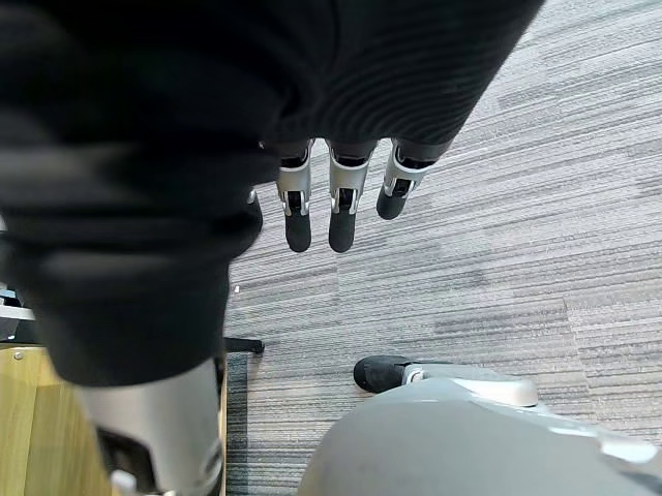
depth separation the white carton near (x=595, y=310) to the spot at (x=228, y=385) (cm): Not in this picture.
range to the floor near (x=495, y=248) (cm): 54
